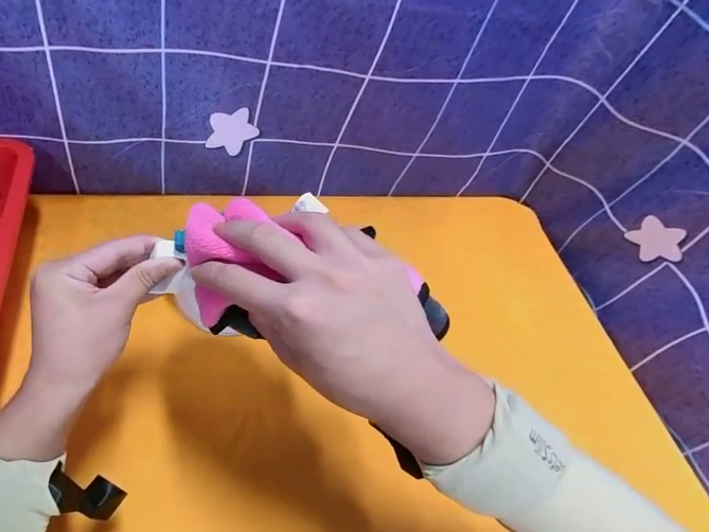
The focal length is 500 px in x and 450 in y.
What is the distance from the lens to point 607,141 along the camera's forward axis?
2.166ft

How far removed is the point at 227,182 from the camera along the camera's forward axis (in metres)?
0.639

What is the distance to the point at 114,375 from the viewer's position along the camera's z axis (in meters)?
0.457

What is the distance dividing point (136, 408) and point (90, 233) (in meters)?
0.249

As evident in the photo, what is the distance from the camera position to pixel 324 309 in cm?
23.9

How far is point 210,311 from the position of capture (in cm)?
29.0

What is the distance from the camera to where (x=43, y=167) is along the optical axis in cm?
53.4

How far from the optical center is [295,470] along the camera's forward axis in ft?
1.472

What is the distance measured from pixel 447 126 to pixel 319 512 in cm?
48.8

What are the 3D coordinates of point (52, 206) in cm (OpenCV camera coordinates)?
(-36.8, -8.2, 57.5)

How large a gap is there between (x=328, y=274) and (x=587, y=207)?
57.2 cm

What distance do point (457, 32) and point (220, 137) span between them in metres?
0.271

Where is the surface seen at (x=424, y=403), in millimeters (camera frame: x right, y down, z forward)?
(34, 77, 258)

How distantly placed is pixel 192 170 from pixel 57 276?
1.105 ft

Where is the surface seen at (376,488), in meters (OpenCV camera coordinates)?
(0.020, 0.223, 0.454)

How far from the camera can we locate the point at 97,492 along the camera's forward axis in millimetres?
312

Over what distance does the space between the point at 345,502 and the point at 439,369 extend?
255 mm

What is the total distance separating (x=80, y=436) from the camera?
16.20 inches

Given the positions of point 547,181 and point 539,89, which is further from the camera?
point 547,181
